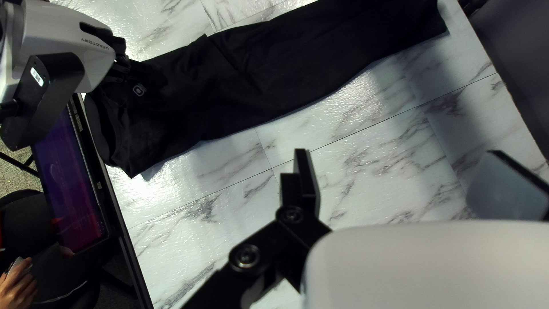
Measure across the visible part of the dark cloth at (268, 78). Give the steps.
True size ~ 19.7 cm
Opposite edges: (247, 25), (283, 114)
Size in the image = sqrt((283 - 247)**2 + (114 - 25)**2) = 96 px
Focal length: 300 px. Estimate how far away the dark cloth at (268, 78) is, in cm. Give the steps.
Depth = focal length * true size / size in the image = 300 * 19.7 / 96 = 61.6 cm
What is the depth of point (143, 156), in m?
0.56
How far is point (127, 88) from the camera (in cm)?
57.4
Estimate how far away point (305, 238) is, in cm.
9.5
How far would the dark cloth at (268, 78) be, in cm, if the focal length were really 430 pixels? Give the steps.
Depth = focal length * true size / size in the image = 430 * 19.7 / 96 = 88.2 cm
